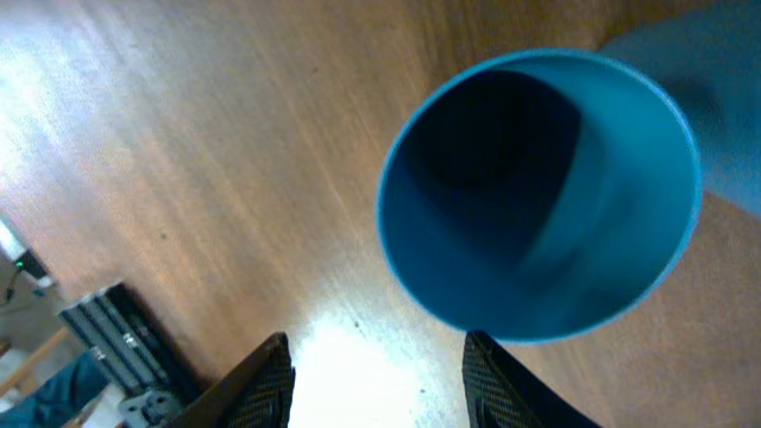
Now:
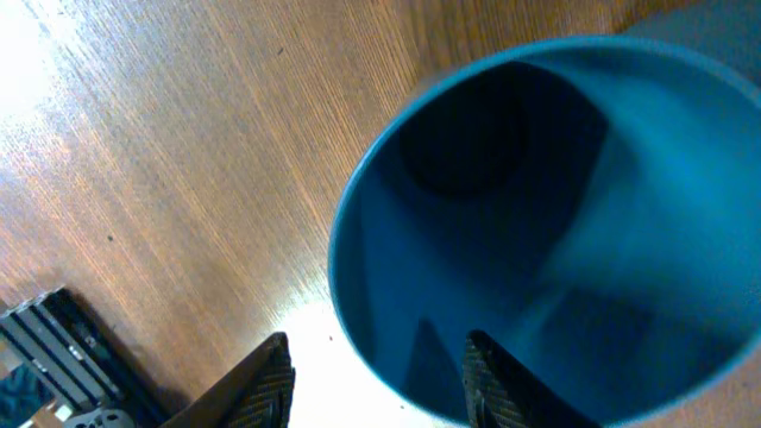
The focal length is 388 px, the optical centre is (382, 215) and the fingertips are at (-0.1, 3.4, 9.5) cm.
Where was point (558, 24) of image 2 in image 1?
[549, 41]
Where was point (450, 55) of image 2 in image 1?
[457, 68]
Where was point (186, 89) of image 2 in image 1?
[234, 105]
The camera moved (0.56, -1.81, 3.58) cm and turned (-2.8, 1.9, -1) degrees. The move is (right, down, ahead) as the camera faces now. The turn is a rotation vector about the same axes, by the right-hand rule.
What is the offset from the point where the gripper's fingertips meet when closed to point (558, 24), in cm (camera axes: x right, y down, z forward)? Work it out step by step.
Match in image 1: (549, 41)
Lens distortion: small
With the camera's turn undone = (549, 41) rotated by (2.8, -1.9, 1) degrees = (541, 23)
Parallax in x = 541 - 558 = -17 px
Pixels from centre = 541 - 382 = 159 px
Depth = (focal length * move right - pixels from centre * move ahead) / parallax = (388 * 0.56 - 159 * 3.58) / (-17) = (217.28 - 569.22) / (-17) = -351.94 / (-17) = 20.7 cm
Right of the camera: about 9.5 cm
Down from the camera: about -10.3 cm
Offset = (right, down, depth) - fingertips = (9.5, -10.3, 20.7) - (-0.1, 3.4, 9.5) = (9.6, -13.7, 11.2) cm
Is that point where the fingertips would close? no
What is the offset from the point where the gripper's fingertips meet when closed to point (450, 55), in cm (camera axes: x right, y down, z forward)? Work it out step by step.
Match in image 1: (457, 68)
Lens distortion: small
With the camera's turn undone = (457, 68) rotated by (2.8, -1.9, 1) degrees = (448, 48)
Parallax in y = 48 - 55 = -7 px, too small to triangulate
Depth: about 21.5 cm
Right of the camera = (x - centre x) * depth / focal length = (450 - 382) * 21.5 / 388 = 3.8 cm
Down from the camera = (y - centre y) * depth / focal length = (55 - 215) * 21.5 / 388 = -8.9 cm
Offset = (right, down, depth) - fingertips = (3.8, -8.9, 21.5) - (-0.1, 3.4, 9.5) = (3.9, -12.3, 12.0) cm
Is that point where the fingertips would close? no
